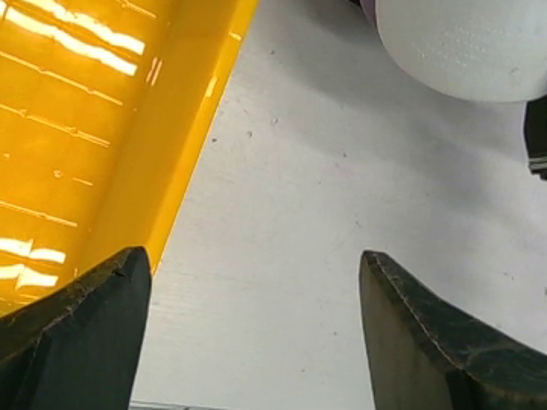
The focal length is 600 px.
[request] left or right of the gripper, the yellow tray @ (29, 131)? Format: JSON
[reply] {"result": "left"}
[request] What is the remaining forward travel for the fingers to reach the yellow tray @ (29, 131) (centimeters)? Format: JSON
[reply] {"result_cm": 14.9}
